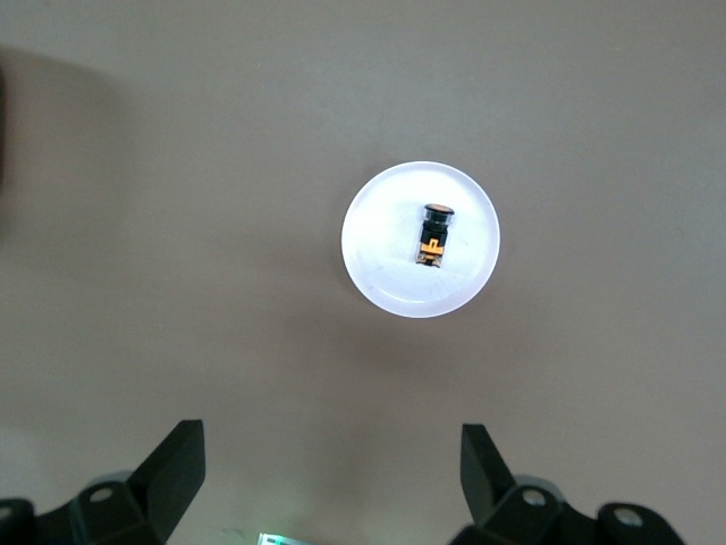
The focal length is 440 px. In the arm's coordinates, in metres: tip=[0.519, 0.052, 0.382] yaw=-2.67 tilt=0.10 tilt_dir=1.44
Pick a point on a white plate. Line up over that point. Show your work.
White plate: at (387, 267)
Where the gripper would land: (370, 262)
Offset right in the image: about 0.021 m
Offset up in the image: about -0.006 m
Image right, in the arm's axes = (cos(yaw), sin(yaw)) = (cos(-2.67), sin(-2.67)) = (-0.891, -0.454)
Image up, in the arm's axes = (-sin(yaw), cos(yaw)) = (0.454, -0.891)
Move = offset right * image right + offset up * image up = 0.021 * (-0.891, -0.454) + (-0.006) * (0.454, -0.891) = (-0.021, -0.004) m
New position = tip + move = (0.519, 0.052) + (-0.021, -0.004) = (0.498, 0.048) m
Distance to move = sqrt((-0.021)^2 + (-0.004)^2) = 0.021 m
Lined up before the move (within 0.02 m)? 0.021 >= 0.02, so no
